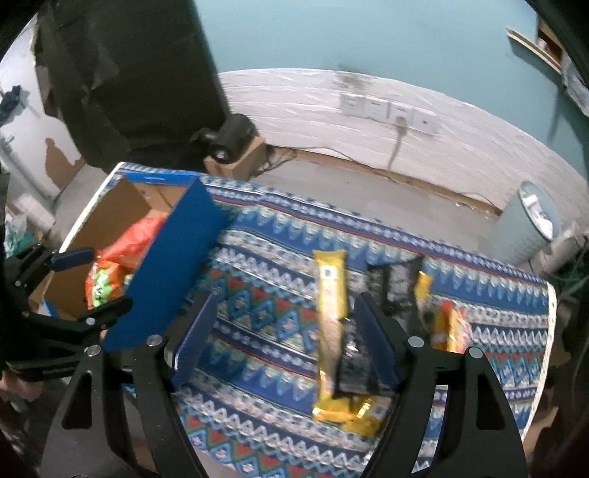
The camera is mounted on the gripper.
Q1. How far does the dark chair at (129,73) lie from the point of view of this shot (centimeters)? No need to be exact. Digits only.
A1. 42

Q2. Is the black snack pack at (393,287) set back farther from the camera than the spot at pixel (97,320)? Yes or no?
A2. Yes.

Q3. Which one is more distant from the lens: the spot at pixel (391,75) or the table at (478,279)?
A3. spot at pixel (391,75)

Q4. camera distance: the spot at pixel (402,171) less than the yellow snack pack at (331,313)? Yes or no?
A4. No.

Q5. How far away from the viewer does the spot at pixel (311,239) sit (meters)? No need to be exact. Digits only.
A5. 0.33

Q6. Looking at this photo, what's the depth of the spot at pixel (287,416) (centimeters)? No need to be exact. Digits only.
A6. 21

